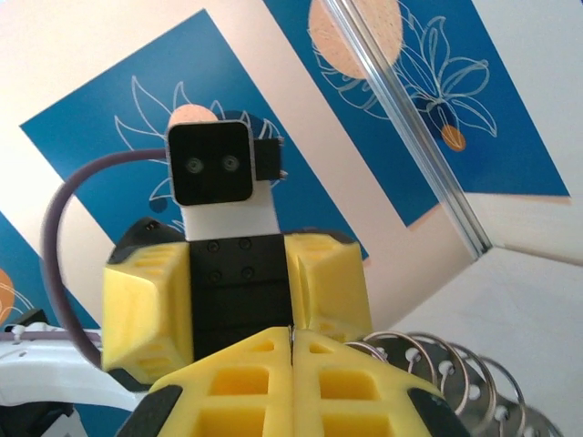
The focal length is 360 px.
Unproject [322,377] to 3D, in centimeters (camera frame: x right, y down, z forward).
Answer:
(0.6, 3.1, 7.0)

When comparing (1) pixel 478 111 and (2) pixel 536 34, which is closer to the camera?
(2) pixel 536 34

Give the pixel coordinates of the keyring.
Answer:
(455,382)

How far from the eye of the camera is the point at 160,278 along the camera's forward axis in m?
0.10

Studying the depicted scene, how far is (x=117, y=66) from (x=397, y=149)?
59.4 centimetres

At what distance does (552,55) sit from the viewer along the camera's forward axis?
0.44 m

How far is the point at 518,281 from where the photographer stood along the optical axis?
0.65 meters

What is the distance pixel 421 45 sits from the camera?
2.046 feet

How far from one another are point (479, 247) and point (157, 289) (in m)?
0.87

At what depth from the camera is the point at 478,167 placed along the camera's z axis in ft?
2.27

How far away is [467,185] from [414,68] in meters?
0.27

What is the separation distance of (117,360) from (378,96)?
2.523ft

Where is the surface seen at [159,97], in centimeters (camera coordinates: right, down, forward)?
(-25.3, -23.5, 69.3)

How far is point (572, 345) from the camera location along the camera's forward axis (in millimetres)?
481

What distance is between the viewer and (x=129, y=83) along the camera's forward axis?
68.1 cm

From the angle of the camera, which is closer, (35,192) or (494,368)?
(494,368)

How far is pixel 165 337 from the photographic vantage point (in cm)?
9.6
